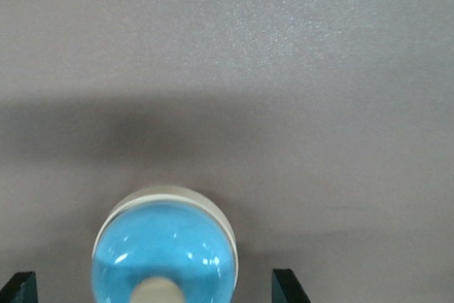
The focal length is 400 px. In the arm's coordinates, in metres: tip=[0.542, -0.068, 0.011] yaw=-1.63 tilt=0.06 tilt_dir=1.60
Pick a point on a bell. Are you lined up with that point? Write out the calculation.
Bell: at (165, 279)
Spot straight below the gripper: (154, 277)
Gap right in the image ≈ 0.007 m
Gap up in the image ≈ 0.011 m
Image right, in the arm's axes = (cos(yaw), sin(yaw)) = (cos(-1.63), sin(-1.63)) = (-0.059, -0.998)
Image up, in the arm's axes = (-sin(yaw), cos(yaw)) = (0.998, -0.059)
Move = gap right × image right + gap up × image up = 0.007 × (-0.059, -0.998) + 0.011 × (0.998, -0.059) = (0.011, -0.008) m
New position = tip + move = (0.542, -0.068) + (0.011, -0.008) = (0.553, -0.076) m
Distance to move = √(0.011² + (-0.008)²) = 0.014 m
Lined up (within 0.02 m)? 0.014 < 0.02, so yes
